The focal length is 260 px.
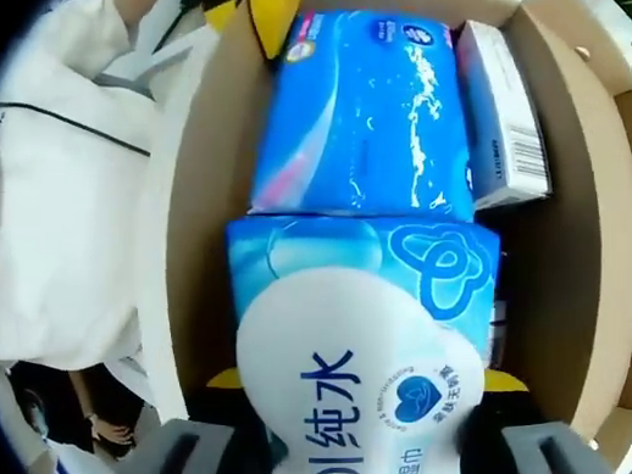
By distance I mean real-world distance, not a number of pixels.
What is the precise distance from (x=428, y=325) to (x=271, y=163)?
0.278ft

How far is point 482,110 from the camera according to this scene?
0.097m

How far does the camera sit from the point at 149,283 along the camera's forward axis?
0.173m

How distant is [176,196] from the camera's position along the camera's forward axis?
78 mm

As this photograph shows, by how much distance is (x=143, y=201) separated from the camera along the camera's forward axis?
0.181 m

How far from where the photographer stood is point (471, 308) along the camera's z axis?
6.8 centimetres

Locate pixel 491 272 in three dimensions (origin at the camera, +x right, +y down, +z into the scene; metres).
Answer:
(0.058, 0.011, 0.071)

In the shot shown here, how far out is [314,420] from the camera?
0.060 metres

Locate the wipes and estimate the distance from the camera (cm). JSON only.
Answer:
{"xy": [361, 378], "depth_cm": 5.9}

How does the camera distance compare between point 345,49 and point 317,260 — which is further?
point 345,49

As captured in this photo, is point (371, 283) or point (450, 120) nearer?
point (371, 283)

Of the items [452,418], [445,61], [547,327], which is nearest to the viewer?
[452,418]

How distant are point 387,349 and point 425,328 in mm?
12

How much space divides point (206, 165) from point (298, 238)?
5.0 centimetres

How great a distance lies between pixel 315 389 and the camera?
0.061 m

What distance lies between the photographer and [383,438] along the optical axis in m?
0.057

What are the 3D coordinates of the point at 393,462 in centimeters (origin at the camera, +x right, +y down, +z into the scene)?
(2.1, 7.2, 5.6)

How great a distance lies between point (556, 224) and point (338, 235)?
0.100 meters
